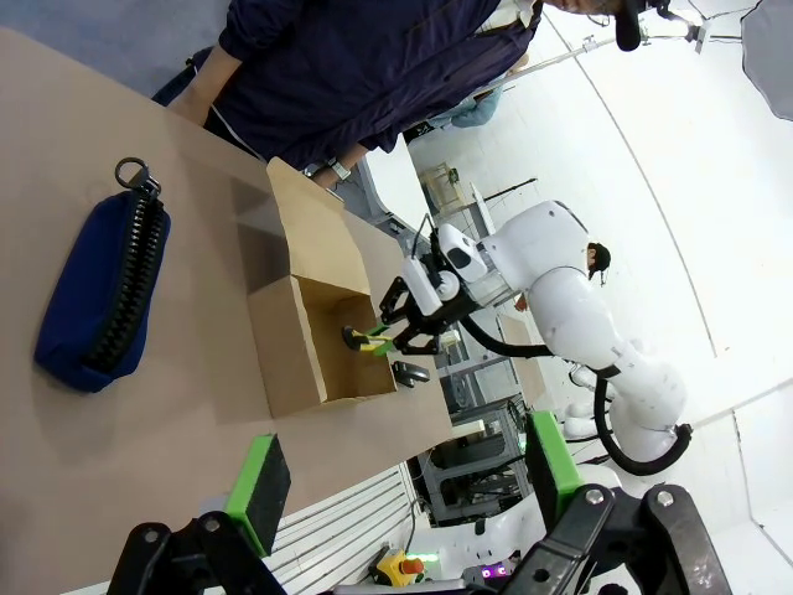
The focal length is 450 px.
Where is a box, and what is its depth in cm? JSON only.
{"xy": [301, 312], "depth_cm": 59.9}
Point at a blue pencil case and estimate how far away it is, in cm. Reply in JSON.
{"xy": [92, 335], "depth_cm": 32.6}
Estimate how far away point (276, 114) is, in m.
0.750
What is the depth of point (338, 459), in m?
0.694
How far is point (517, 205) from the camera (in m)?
4.138
